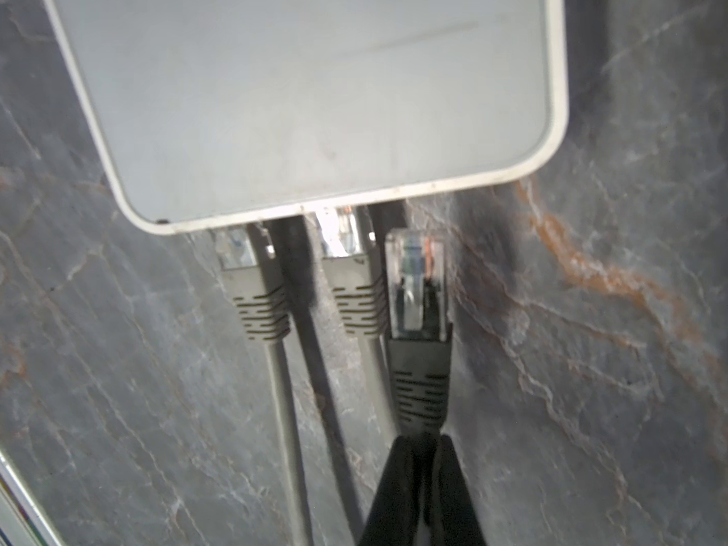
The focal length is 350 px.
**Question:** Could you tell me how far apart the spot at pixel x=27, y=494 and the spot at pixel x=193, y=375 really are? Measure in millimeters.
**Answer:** 147mm

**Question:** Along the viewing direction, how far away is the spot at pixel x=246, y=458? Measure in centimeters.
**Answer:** 14.5cm

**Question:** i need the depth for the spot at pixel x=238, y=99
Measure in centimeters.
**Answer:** 7.6cm

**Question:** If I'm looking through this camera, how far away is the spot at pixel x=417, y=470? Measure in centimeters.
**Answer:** 8.2cm

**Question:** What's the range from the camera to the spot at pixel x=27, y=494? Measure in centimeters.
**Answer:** 21.1cm

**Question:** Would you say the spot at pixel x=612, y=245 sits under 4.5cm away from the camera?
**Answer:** No

